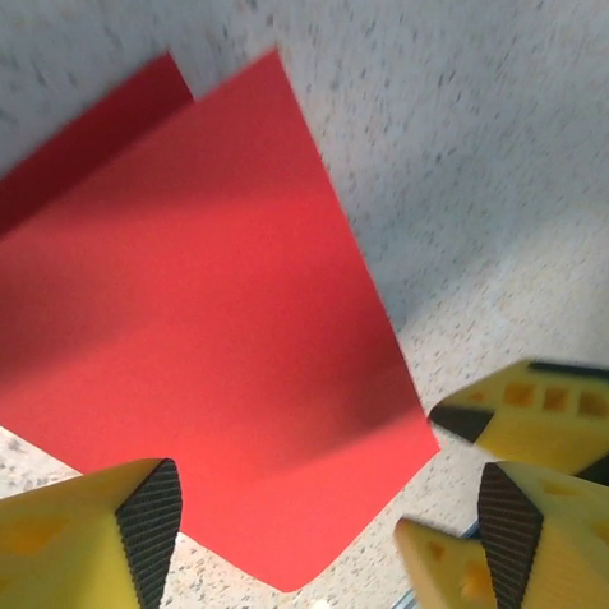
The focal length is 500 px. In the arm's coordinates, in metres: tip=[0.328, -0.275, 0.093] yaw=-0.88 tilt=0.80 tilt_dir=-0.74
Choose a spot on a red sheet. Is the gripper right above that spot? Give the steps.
Red sheet: at (184, 312)
Going straight down, the gripper lands at: (166, 370)
Offset right in the picture ≈ 0.006 m
Offset up in the picture ≈ 0.016 m
Picture right, in the arm's axes = (cos(yaw), sin(yaw)) = (cos(-0.88), sin(-0.88)) = (0.637, -0.771)
Picture up, in the arm's axes = (-sin(yaw), cos(yaw)) = (0.771, 0.637)
Move = offset right × picture right + offset up × picture up = 0.006 × (0.637, -0.771) + 0.016 × (0.771, 0.637) = (0.016, 0.006) m
New position = tip + move = (0.328, -0.275) + (0.016, 0.006) = (0.344, -0.269) m
Length of the move = √(0.016² + 0.006²) = 0.017 m
Lined up (within 0.02 m)? 0.017 < 0.02, so yes
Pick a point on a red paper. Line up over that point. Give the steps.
Red paper: at (156, 92)
Going straight down, the gripper lands at: (166, 370)
Offset right in the picture ≈ 0.015 m, after correcting for the viewing angle (in raw pixels, the point is left of the landing spot)
Offset up in the picture ≈ 0.070 m
Picture right, in the arm's axes = (cos(yaw), sin(yaw)) = (cos(-0.88), sin(-0.88)) = (0.637, -0.771)
Picture up, in the arm's axes = (-sin(yaw), cos(yaw)) = (0.771, 0.637)
Move = offset right × picture right + offset up × picture up = 0.015 × (0.637, -0.771) + 0.070 × (0.771, 0.637) = (0.064, 0.033) m
New position = tip + move = (0.328, -0.275) + (0.064, 0.033) = (0.392, -0.242) m
Length of the move = √(0.064² + 0.033²) = 0.072 m
Lined up before the move (within 0.02 m)? 0.072 ≥ 0.02, so no
